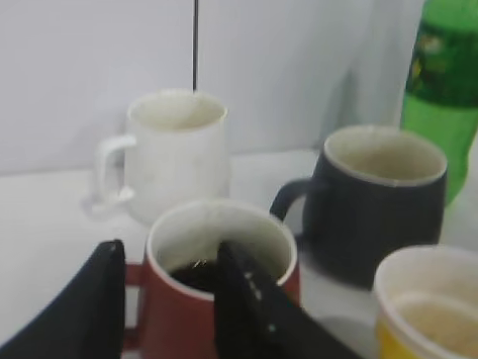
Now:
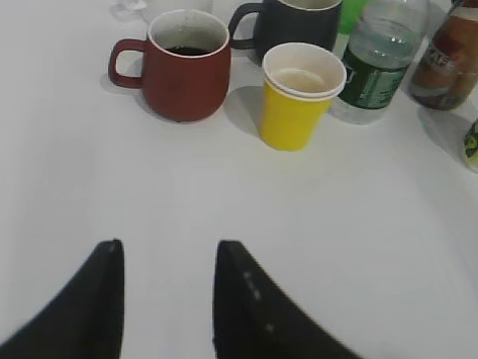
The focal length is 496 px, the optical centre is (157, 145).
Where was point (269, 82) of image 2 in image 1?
[404, 340]
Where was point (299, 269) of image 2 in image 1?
out of view
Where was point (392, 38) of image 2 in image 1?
out of view
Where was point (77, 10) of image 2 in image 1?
[33, 208]
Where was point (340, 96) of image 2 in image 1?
out of view
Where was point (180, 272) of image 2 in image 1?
out of view
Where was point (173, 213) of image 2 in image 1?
out of view
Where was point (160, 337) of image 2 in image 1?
out of view
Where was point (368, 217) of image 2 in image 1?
out of view
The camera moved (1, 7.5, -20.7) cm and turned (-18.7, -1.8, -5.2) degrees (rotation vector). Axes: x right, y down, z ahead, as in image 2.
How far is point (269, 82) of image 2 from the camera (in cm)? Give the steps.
In image 1: (404, 340)
Lens distortion: small
With the camera's turn undone = (404, 340) rotated by (18.7, 1.8, 5.2) degrees = (394, 191)
Shift in x = 394 - 269 = 125 px
Pixels from centre = 394 - 157 = 237 px
Depth = (focal length * move right - pixels from centre * move ahead) / shift = (496 * 1 - 237 * (-20.7)) / 125 = (496 - (-4905.9)) / 125 = 5401.9 / 125 = 43.2 cm
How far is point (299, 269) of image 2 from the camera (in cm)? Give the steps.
In image 1: out of view, so can't triangulate
Depth by eye ~ 38.9 cm
